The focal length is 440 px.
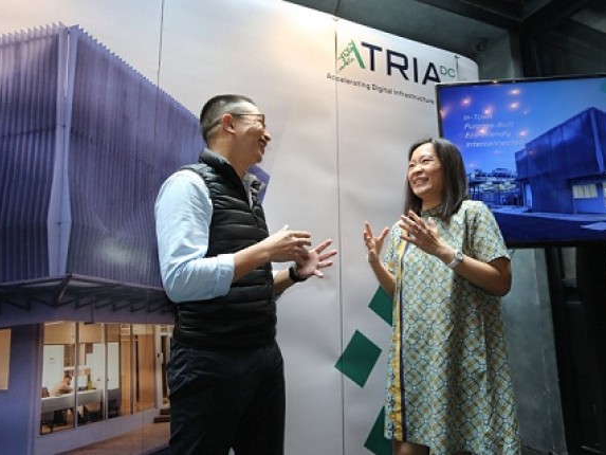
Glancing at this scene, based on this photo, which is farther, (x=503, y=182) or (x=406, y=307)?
(x=503, y=182)

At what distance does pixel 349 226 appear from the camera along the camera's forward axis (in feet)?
7.36

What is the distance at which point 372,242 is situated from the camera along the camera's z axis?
1.73 meters

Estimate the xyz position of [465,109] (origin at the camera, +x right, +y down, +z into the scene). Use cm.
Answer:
(82, -59, 221)

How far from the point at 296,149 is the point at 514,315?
176 centimetres

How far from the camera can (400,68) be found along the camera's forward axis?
255 centimetres

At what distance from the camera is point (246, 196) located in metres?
1.44

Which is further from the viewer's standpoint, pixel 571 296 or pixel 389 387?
pixel 571 296

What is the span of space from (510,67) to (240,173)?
235 cm

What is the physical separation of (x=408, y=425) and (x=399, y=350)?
0.84 ft

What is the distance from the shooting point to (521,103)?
2.15 meters

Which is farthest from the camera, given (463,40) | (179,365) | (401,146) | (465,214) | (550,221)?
(463,40)

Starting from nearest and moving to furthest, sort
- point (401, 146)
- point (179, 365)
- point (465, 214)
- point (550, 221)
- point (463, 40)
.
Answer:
point (179, 365), point (465, 214), point (550, 221), point (401, 146), point (463, 40)

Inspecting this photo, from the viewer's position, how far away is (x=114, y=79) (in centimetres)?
167

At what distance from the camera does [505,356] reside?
60.8 inches

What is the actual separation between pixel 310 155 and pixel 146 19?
0.92 metres

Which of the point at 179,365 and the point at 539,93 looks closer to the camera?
the point at 179,365

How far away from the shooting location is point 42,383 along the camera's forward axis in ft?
4.61

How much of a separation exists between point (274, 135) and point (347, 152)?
42cm

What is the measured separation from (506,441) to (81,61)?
1.96 meters

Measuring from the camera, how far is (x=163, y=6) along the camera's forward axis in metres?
1.87

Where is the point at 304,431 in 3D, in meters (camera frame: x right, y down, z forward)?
(0.00, 0.91, 1.97)

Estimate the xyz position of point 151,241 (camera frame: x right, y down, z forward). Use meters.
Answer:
(-0.58, 0.05, 1.68)
